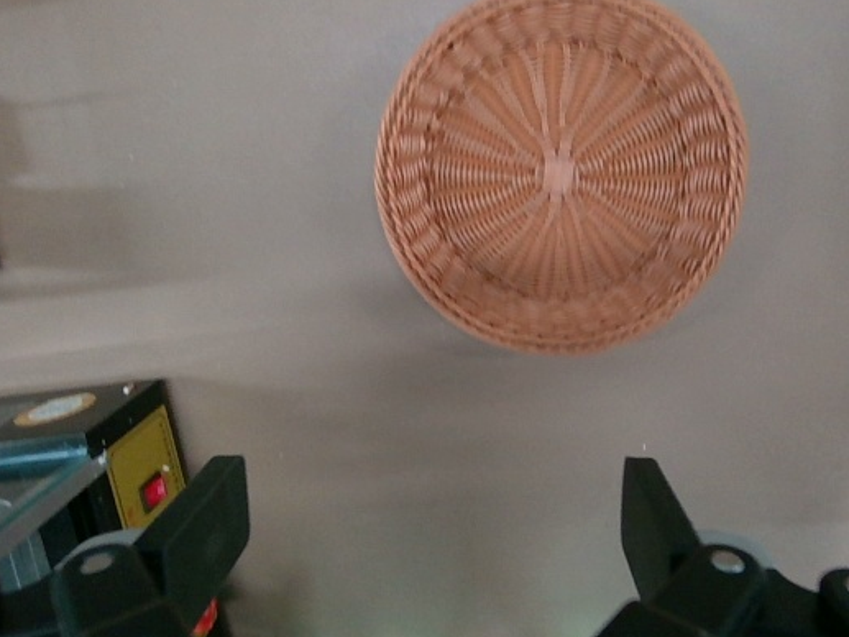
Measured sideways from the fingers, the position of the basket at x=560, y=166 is 7.7 cm to the right.
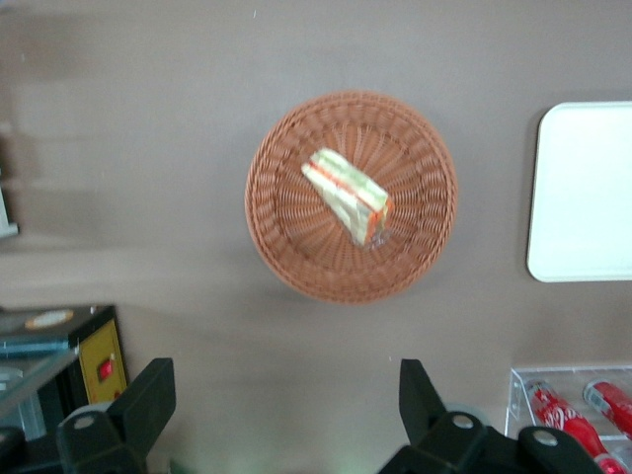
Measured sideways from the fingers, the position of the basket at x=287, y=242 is 3.2 cm to the left.
